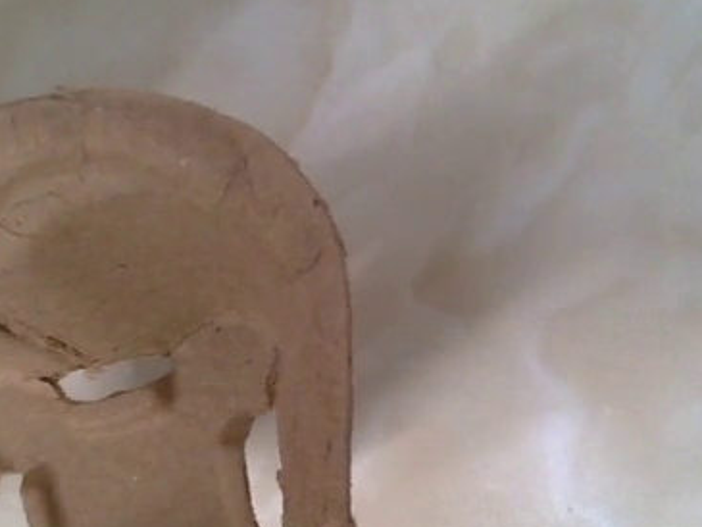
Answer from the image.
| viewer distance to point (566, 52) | 5.1 inches |
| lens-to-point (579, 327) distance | 5.2 inches |
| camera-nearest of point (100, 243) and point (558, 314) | point (100, 243) |
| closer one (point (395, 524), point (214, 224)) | point (214, 224) |
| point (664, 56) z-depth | 4.9 inches |
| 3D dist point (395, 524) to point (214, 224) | 3.3 inches |
